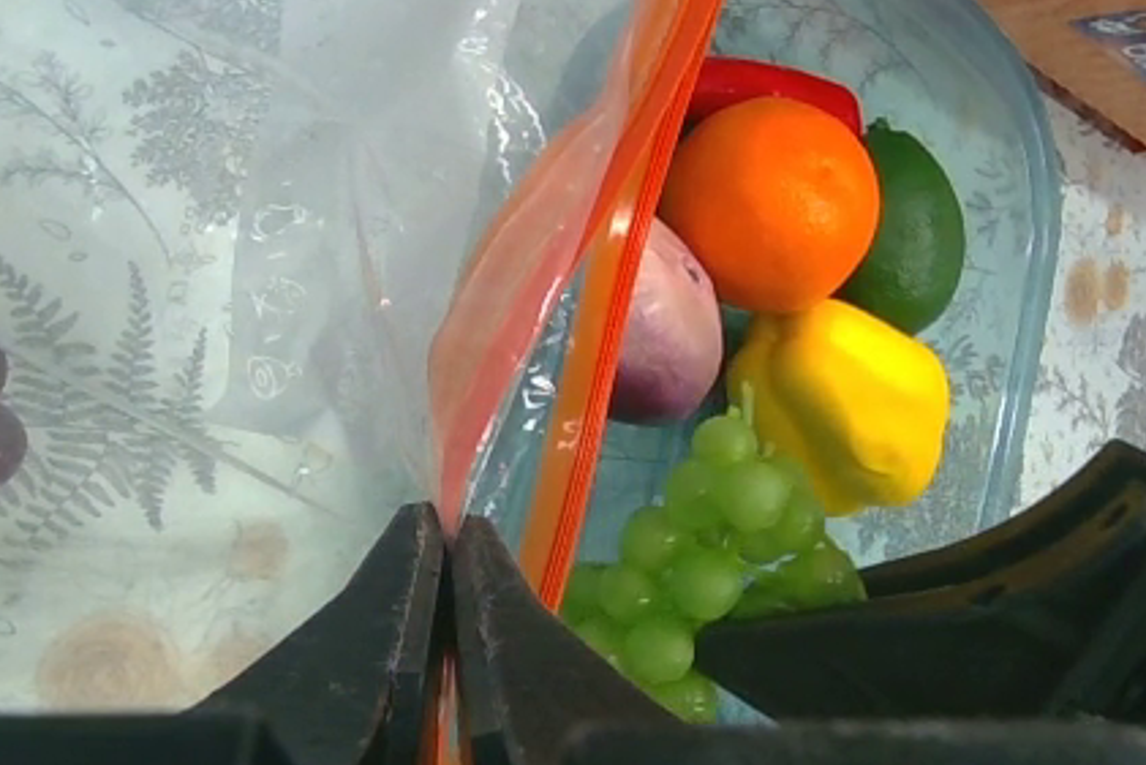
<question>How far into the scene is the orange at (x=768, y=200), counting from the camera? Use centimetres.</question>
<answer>34.5 centimetres</answer>
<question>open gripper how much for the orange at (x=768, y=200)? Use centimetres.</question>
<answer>6.8 centimetres</answer>
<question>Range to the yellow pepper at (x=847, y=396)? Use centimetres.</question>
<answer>38.6 centimetres</answer>
